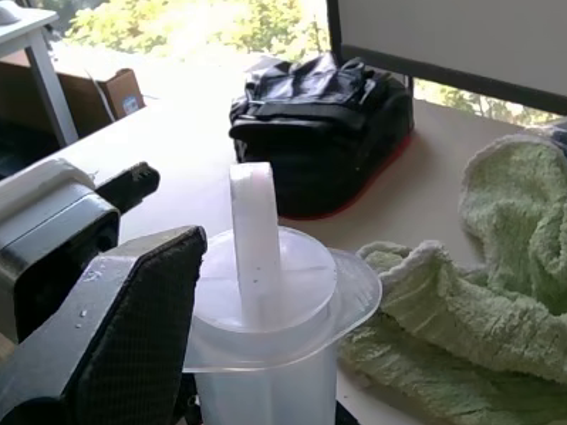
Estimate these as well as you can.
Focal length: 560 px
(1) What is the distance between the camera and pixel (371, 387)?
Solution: 0.370 m
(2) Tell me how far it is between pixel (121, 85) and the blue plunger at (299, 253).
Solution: No blue plunger in view, so I can't say.
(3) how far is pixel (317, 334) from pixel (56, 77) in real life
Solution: 1.392 m
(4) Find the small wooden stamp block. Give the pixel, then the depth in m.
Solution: I can't find the small wooden stamp block in this picture.
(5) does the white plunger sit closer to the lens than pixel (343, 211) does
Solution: yes
